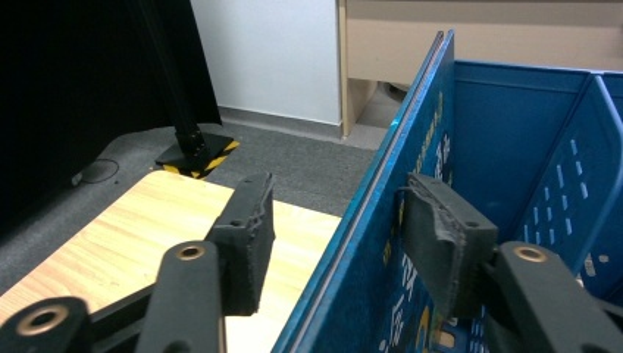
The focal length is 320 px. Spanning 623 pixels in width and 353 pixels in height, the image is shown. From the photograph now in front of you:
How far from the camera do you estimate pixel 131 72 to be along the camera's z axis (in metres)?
1.469

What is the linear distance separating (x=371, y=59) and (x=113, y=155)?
4.739 feet

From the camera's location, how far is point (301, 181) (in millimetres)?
1429

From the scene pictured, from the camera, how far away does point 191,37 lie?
132.2 cm

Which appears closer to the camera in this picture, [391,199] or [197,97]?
[391,199]

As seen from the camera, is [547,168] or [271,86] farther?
[271,86]

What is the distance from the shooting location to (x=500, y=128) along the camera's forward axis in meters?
0.211

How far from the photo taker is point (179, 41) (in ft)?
4.382

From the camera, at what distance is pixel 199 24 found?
1569 mm

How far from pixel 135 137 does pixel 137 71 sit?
1.635ft

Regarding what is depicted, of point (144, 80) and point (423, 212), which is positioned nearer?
point (423, 212)

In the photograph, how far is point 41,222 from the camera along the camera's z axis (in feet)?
4.570

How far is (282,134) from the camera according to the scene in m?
1.730

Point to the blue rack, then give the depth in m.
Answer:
[529, 147], 0.210 m

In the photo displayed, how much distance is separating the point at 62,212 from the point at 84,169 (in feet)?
1.003

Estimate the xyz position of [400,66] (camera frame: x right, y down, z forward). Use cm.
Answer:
(37.4, -45.6, 132.5)

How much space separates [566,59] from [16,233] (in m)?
2.234

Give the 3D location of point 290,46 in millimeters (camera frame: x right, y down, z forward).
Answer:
(-92, -590, 1445)
